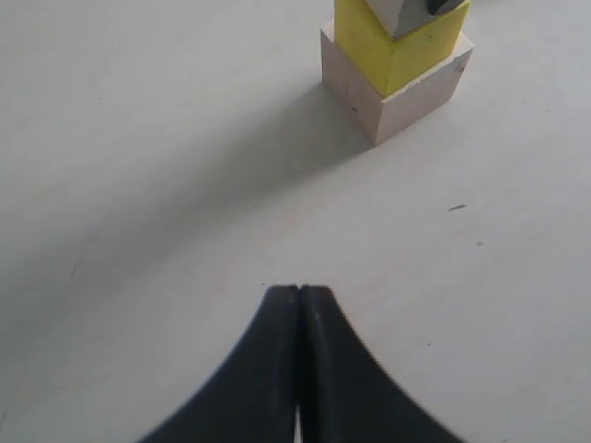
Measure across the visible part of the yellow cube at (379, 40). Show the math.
True span: about 8.2 cm
Endpoints: (334, 32), (451, 53)
Apparent span = sqrt((451 - 334)^2 + (53 - 32)^2) = 119 px
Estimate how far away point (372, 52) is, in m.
0.354
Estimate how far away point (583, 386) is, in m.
0.390
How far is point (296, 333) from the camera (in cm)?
9.6
